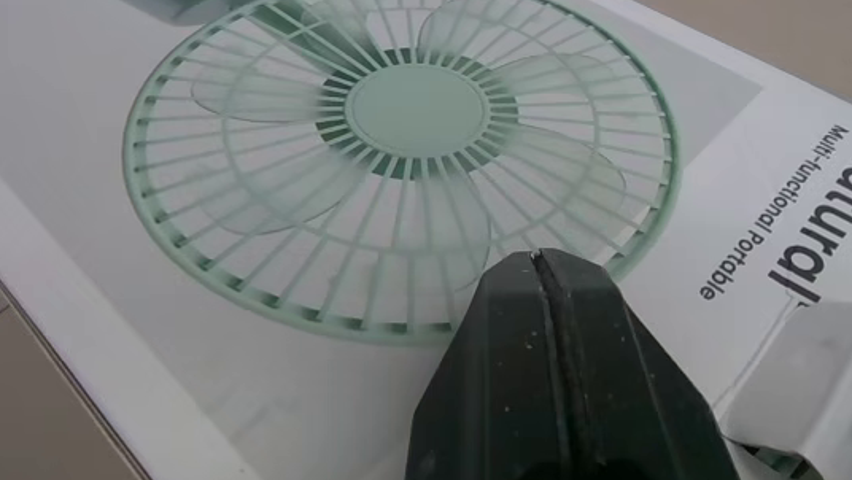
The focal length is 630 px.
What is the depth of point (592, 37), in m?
0.150
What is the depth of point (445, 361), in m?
0.076
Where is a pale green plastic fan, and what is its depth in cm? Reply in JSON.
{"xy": [355, 142], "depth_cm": 12.2}
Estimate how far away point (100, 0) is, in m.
0.142
